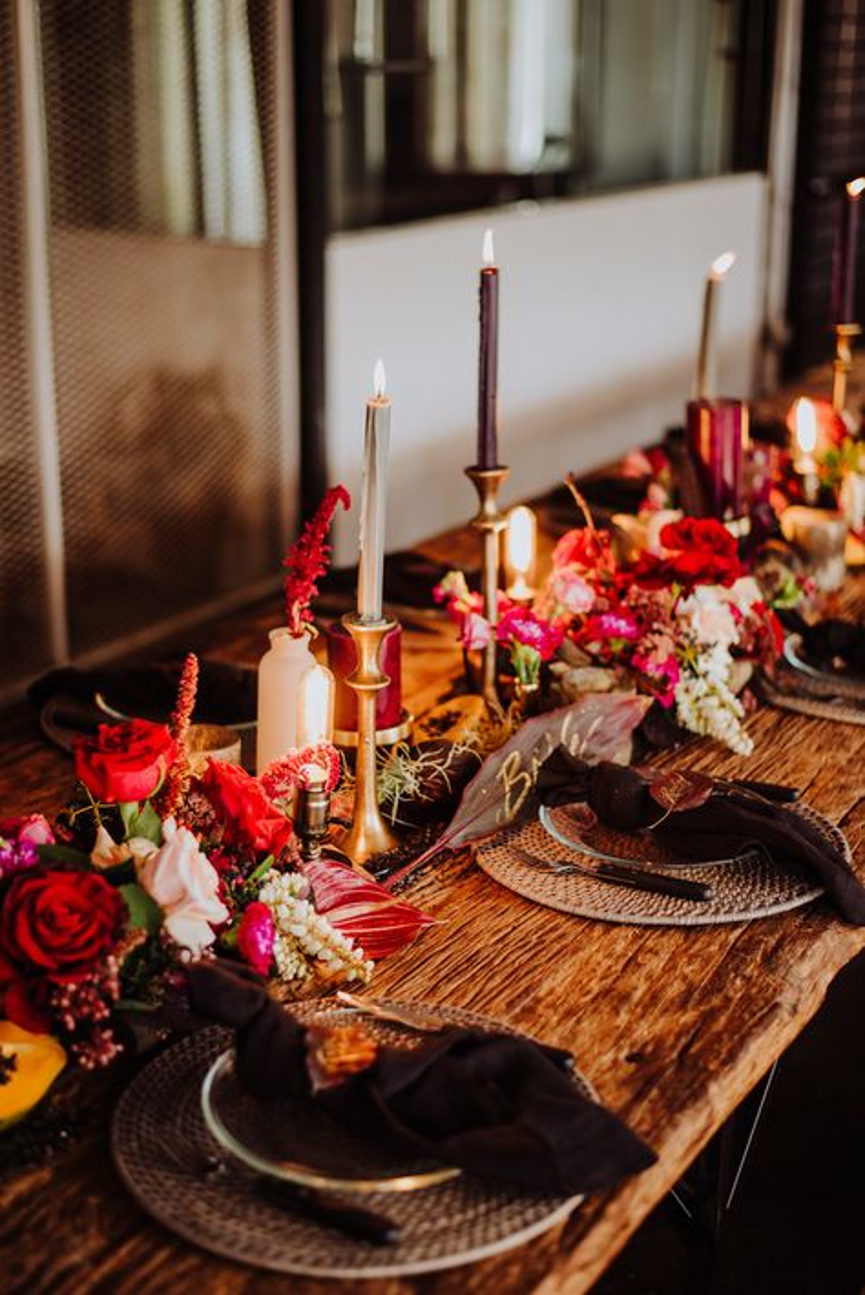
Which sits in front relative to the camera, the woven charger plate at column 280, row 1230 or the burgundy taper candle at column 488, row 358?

the woven charger plate

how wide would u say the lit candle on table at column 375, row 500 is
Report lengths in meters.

Probably around 0.02 metres.

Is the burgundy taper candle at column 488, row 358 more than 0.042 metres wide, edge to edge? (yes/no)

no

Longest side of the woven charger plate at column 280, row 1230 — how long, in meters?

Around 0.32 metres long.

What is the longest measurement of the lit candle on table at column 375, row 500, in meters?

My estimate is 0.22 metres.

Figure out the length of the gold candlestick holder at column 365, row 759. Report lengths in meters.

It measures roughly 0.23 metres.

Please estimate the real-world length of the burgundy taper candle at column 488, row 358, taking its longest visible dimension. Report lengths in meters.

About 0.23 metres.

